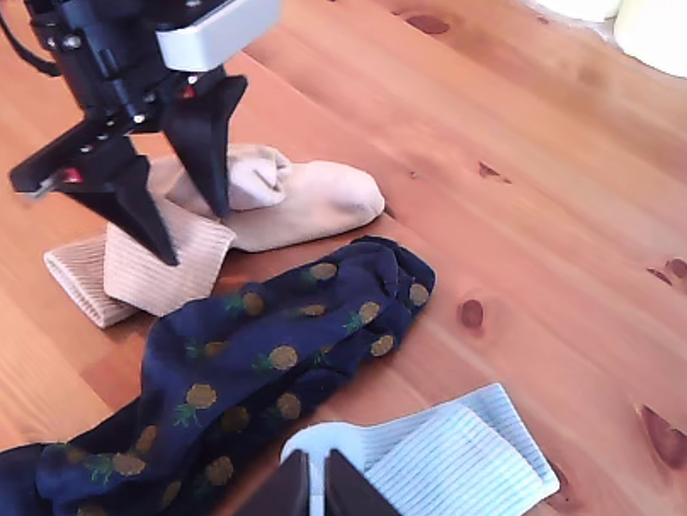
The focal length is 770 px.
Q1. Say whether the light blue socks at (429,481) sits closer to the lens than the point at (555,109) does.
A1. yes

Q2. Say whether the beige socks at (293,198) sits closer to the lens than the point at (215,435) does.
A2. no

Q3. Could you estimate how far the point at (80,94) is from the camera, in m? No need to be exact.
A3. 0.39m

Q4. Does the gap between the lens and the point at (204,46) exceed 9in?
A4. yes

